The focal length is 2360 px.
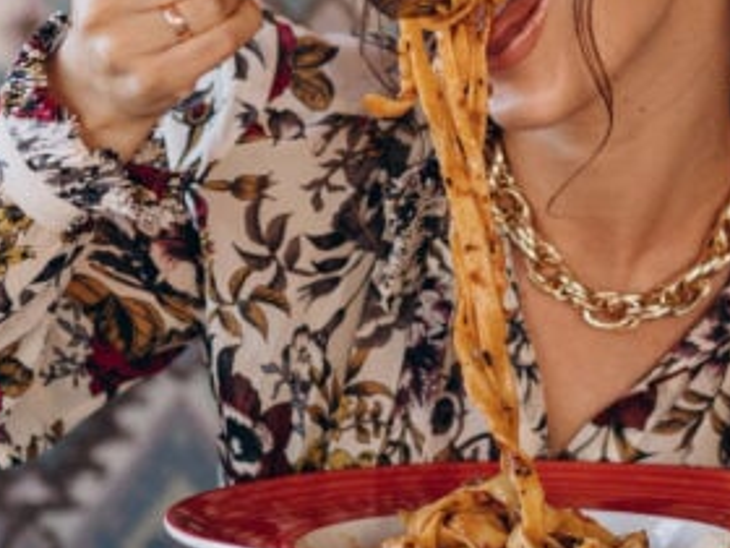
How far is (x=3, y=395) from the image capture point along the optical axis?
166 cm

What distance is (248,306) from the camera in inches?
68.7

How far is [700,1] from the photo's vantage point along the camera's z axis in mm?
1833

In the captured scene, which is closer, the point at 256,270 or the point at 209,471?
the point at 256,270

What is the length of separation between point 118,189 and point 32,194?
55mm

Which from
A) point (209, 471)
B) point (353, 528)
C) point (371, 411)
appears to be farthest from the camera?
point (209, 471)

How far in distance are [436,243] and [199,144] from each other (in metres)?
0.20

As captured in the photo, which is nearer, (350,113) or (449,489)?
(449,489)

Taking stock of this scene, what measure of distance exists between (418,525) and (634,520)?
0.15m

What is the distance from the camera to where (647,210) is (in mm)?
1794

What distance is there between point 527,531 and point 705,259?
552mm

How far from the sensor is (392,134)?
1.82 meters

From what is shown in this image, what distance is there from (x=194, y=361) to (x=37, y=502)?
0.21 metres

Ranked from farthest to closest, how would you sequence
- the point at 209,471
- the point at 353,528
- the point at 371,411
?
the point at 209,471, the point at 371,411, the point at 353,528

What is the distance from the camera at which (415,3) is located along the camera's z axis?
1487 mm

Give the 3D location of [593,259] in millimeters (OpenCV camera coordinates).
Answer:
(172, -11, 1794)

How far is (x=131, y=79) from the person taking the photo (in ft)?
4.43

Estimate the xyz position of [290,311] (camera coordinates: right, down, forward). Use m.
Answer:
(-0.05, 0.03, 1.74)

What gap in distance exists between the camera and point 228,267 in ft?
5.72

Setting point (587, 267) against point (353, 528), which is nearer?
point (353, 528)

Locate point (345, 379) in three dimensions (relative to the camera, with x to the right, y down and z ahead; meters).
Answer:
(-0.01, 0.08, 1.75)

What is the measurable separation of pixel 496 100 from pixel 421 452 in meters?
0.27

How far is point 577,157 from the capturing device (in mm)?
1784
